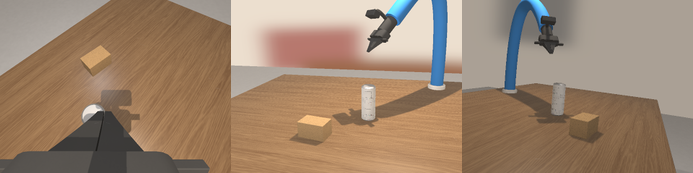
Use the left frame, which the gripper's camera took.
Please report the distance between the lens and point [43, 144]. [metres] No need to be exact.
Maybe 0.34m.
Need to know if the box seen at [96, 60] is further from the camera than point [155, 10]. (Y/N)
N.
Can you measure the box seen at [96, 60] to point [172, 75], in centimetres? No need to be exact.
It comes to 29cm.
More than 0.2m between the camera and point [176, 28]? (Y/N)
Y.
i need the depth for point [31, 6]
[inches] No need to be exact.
79in.
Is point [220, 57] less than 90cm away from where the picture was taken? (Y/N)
Y.
